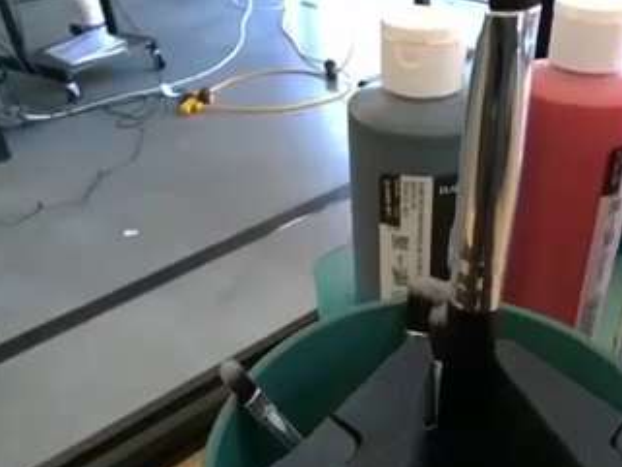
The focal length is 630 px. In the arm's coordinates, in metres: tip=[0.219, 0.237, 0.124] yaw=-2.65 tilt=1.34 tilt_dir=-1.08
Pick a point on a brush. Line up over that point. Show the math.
Brush: pixel (493, 119)
Where the gripper would land: (455, 367)
Gap right in the picture: about 0.001 m
Gap up in the picture: about -0.006 m (measured parallel to the ground, though from here the point appears above the landing spot)
Picture right, in the arm's axes = (cos(yaw), sin(yaw)) = (cos(-2.65), sin(-2.65)) = (-0.882, -0.472)
Picture up, in the arm's axes = (-sin(yaw), cos(yaw)) = (0.472, -0.882)
Move = gap right * picture right + gap up * picture up = 0.001 * (-0.882, -0.472) + (-0.006) * (0.472, -0.882) = (-0.004, 0.005) m
Goal = tip + move = (0.219, 0.237) + (-0.004, 0.005) = (0.215, 0.242) m
Distance to move = sqrt((-0.004)^2 + 0.005^2) = 0.006 m
Already lined up (within 0.02 m)? 0.006 < 0.02, so yes
